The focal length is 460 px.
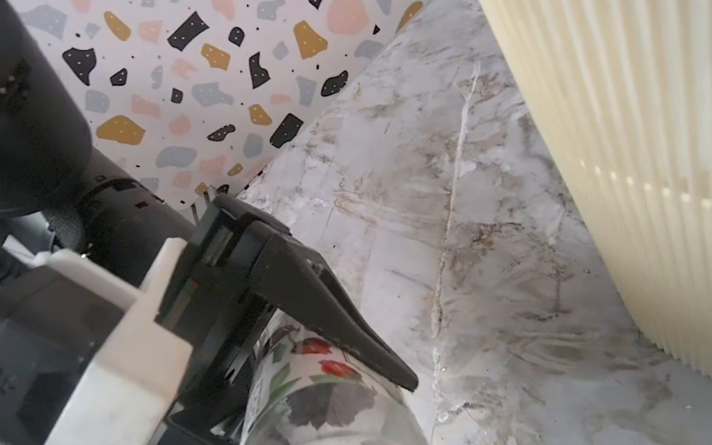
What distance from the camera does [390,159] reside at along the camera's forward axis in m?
0.534

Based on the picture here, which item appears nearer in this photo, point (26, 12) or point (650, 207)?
point (650, 207)

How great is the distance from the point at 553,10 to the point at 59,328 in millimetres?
133

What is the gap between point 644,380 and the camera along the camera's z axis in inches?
11.70

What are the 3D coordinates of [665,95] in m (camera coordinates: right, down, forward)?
(0.072, -0.027, 0.119)

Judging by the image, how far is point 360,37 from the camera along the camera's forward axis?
714 millimetres

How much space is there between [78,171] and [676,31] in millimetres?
191

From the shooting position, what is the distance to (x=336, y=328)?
0.563 feet

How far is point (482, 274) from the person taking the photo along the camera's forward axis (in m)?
0.397

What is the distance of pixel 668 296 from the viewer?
0.219 meters

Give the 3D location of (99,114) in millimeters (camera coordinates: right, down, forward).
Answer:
(-357, -137, 625)

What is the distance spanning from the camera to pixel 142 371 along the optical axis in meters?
0.100

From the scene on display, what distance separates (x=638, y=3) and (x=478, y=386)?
0.295 m

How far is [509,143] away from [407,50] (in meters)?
0.231

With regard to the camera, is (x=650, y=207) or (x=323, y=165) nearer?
(x=650, y=207)

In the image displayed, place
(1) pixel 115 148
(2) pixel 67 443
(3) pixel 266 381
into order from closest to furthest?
(2) pixel 67 443 < (3) pixel 266 381 < (1) pixel 115 148

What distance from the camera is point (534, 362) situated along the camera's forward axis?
1.103 feet

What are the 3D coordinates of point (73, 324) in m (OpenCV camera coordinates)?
(-0.065, 0.022, 0.098)

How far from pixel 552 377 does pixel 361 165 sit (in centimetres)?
31.2

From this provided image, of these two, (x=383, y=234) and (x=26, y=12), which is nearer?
(x=383, y=234)

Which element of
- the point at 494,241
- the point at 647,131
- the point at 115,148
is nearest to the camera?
the point at 647,131

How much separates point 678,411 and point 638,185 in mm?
198

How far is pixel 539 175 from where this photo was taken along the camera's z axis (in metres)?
0.418
